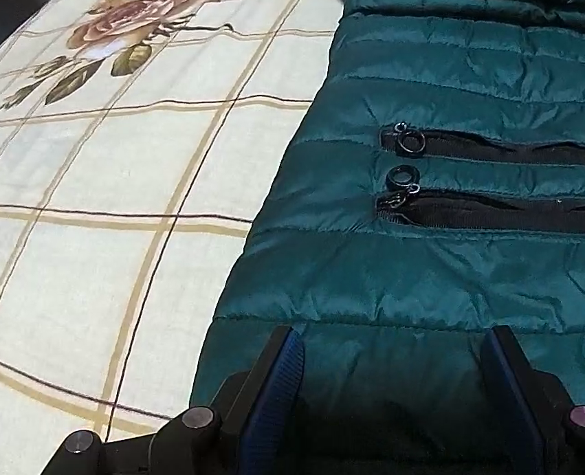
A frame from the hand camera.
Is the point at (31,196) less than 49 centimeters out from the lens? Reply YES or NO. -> YES
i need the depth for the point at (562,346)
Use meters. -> 0.110 meters
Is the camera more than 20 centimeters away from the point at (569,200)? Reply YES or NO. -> NO
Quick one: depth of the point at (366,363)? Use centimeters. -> 12.1 centimeters
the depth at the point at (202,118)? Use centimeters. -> 25.9 centimeters
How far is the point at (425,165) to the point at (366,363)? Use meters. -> 0.092 meters
